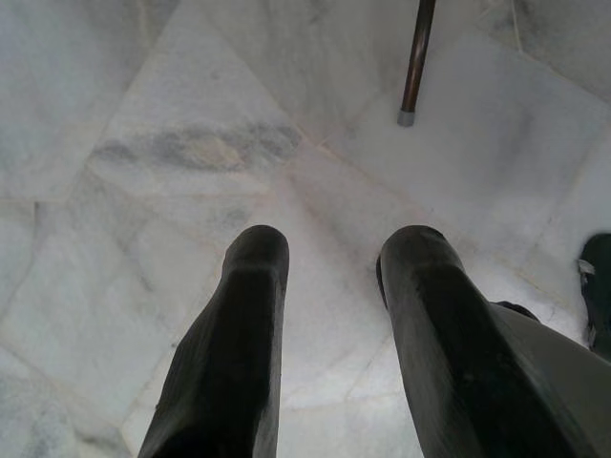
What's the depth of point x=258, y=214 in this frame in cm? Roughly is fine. 63
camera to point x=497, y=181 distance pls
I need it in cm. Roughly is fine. 58
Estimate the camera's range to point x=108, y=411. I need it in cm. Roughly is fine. 68
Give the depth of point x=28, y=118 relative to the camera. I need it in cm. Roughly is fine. 69
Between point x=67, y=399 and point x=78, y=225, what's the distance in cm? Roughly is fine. 31
